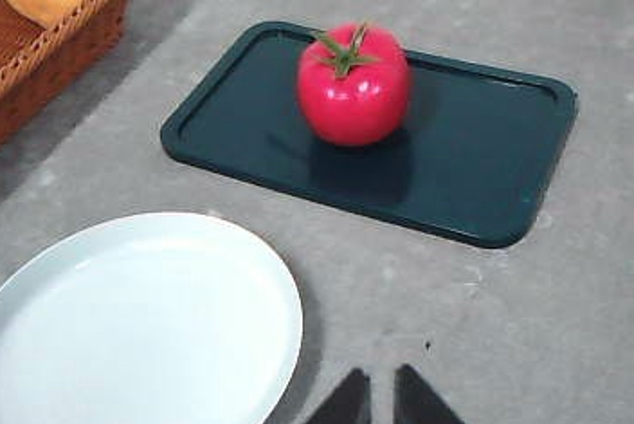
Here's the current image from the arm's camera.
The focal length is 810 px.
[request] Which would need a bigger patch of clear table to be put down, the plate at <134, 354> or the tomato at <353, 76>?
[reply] the plate
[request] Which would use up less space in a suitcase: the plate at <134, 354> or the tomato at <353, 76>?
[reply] the tomato
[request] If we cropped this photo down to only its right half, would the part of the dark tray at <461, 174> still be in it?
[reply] yes
